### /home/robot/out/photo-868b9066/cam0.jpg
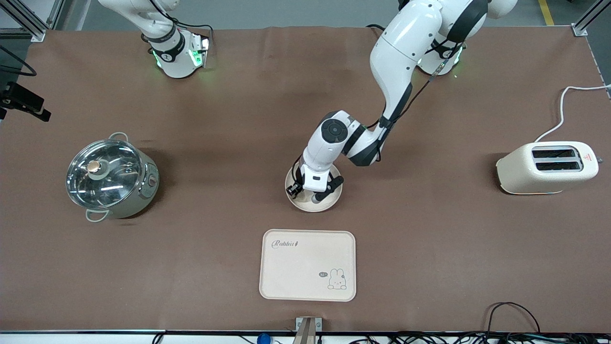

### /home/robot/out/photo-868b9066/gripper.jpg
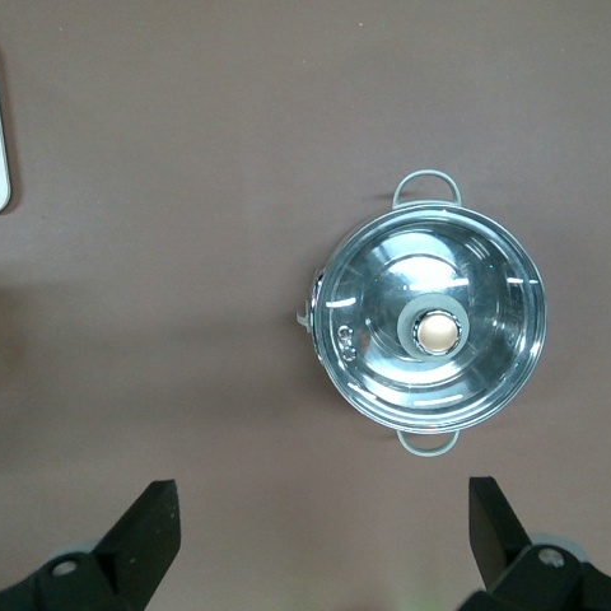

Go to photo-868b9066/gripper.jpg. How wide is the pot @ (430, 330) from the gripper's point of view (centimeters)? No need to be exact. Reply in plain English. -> My estimate is 24 centimetres.
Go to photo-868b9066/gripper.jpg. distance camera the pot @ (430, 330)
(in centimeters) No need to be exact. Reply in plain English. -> 46 centimetres or so.
